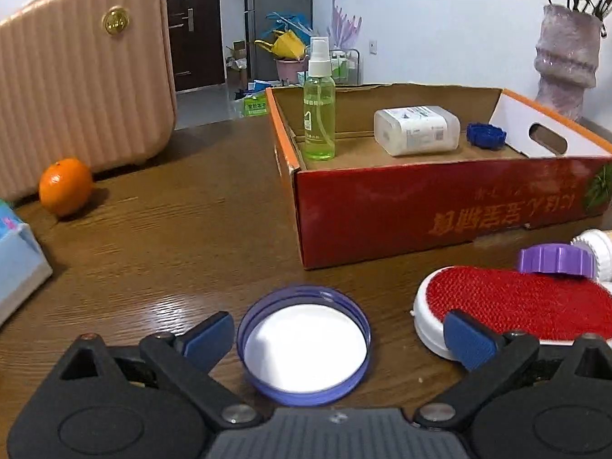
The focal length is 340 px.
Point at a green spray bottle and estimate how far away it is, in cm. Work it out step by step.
Location: (319, 88)
Edge pixels: (303, 98), (335, 98)
Size in the image = 335 - 303 = 32 px
Real size ~ 3.2 cm
Depth = focal length * real size / size in the image = 340 * 3.2 / 32 = 34.0 cm
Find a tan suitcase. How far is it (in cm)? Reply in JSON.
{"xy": [75, 74], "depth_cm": 24.9}
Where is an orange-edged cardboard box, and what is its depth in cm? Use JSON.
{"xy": [365, 203], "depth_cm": 19.7}
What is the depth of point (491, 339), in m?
0.096
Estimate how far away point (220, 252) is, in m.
0.235
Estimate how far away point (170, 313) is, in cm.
18.8
